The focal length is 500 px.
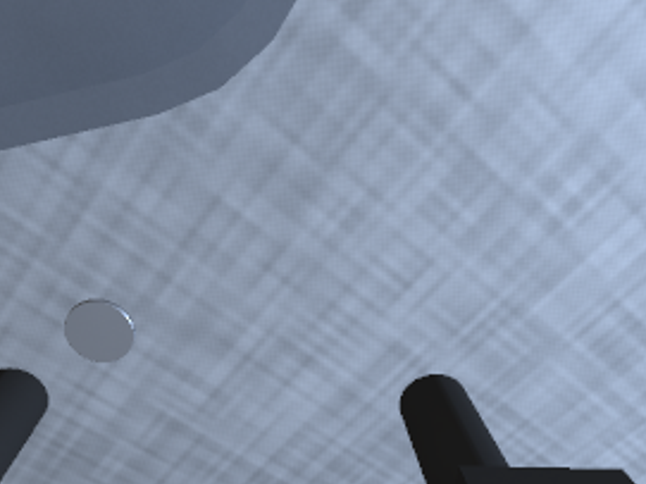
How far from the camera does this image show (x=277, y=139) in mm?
131

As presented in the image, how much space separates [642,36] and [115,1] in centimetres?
12.2

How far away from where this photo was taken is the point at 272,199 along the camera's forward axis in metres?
0.135

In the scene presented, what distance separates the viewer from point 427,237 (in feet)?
0.476

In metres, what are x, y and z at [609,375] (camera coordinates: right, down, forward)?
(0.090, 0.044, 0.169)

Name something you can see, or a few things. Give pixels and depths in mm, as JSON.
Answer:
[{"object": "coin", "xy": [98, 330], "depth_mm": 137}]

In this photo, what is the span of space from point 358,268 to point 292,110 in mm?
46

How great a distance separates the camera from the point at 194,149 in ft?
0.421

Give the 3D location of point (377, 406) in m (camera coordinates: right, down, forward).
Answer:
(0.017, 0.054, 0.161)

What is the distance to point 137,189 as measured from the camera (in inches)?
5.08

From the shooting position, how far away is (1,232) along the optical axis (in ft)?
0.416

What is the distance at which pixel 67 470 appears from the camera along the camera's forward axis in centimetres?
15.3

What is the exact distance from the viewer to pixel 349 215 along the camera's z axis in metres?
0.140
